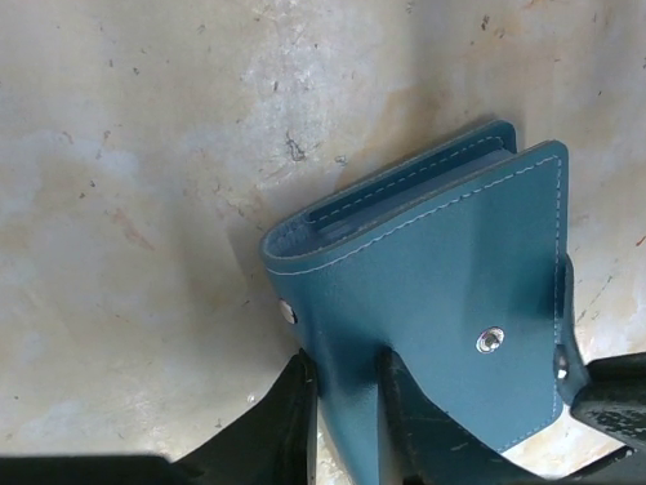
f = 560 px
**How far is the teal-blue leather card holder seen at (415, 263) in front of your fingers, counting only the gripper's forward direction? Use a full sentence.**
Counting only the direction the gripper points, the teal-blue leather card holder seen at (415, 263) is ahead of the jaw tips by 0.9 cm.

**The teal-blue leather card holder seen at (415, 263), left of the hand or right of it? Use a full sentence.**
Aligning the TCP with the teal-blue leather card holder seen at (415, 263) requires a shift to the right.

